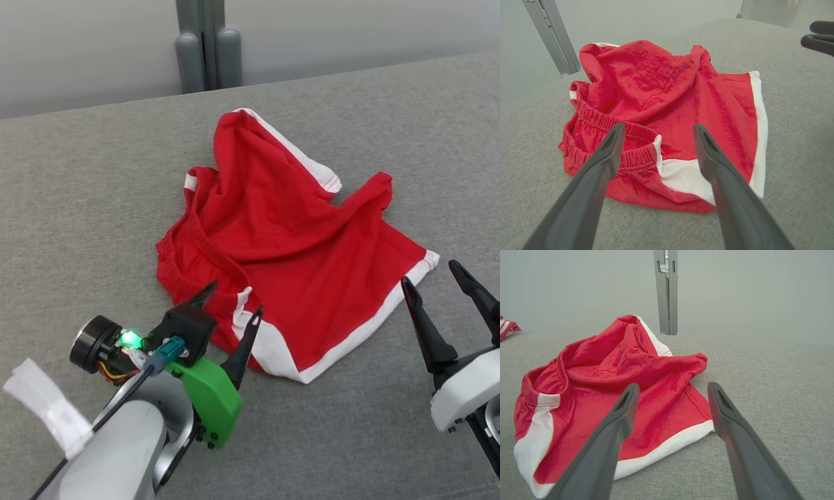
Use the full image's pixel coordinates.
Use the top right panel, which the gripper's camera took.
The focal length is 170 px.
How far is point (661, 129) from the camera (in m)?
0.197
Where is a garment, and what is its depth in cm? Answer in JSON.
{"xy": [653, 80], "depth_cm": 21.9}
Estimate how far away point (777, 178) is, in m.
0.162
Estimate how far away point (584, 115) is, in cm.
17.7
